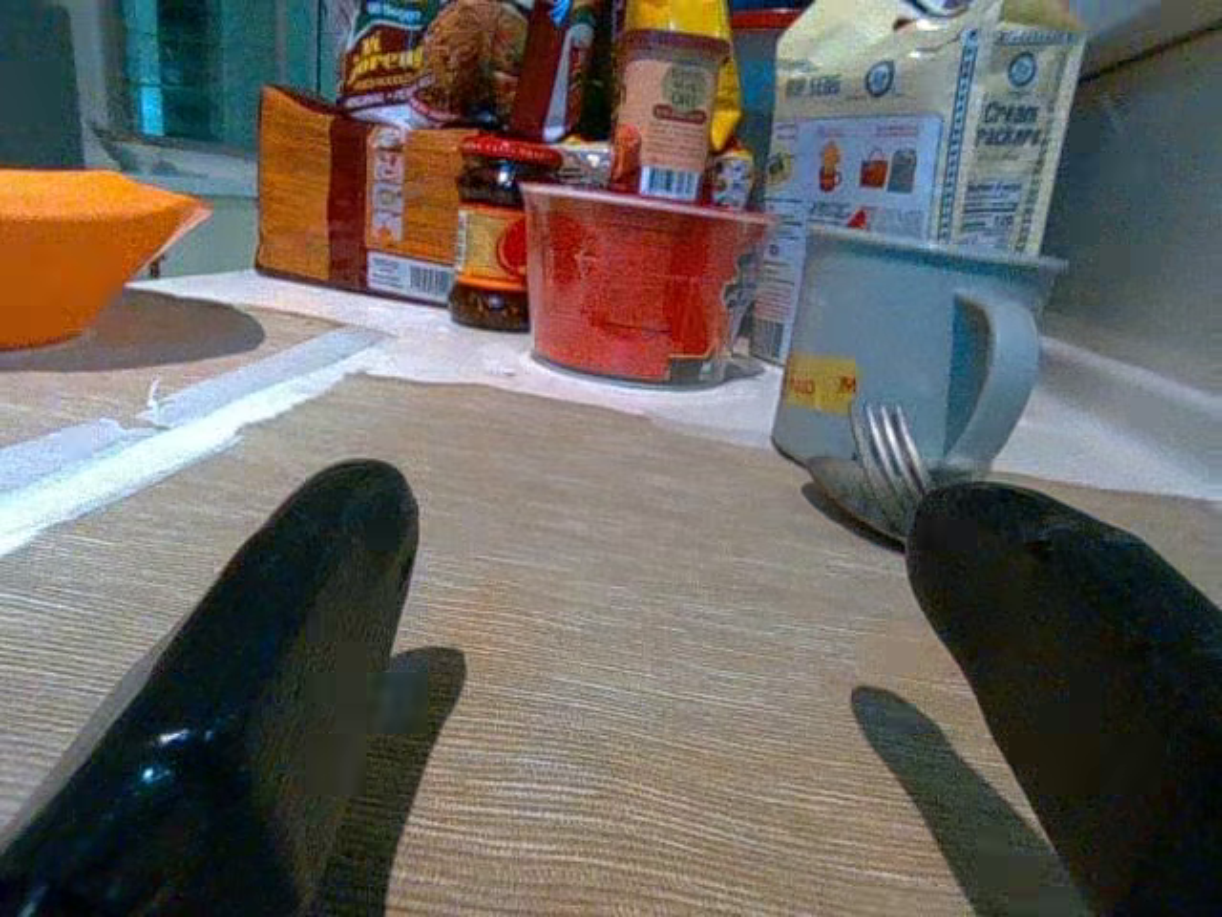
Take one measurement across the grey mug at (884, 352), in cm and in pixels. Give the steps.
Real span ≈ 7.8 cm
Opposite edges: (793, 340), (1035, 374)
Span in pixels = √((1035 − 793)² + (374 − 340)²) = 244 px
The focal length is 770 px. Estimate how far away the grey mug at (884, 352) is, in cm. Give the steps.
Depth = focal length × real span / span in pixels = 770 × 7.8 / 244 = 24.6 cm
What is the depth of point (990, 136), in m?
0.352
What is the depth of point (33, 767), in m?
0.099
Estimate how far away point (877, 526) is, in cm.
20.9
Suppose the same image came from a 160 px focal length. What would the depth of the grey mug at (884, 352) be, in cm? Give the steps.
Depth = focal length × real span / span in pixels = 160 × 7.8 / 244 = 5.1 cm
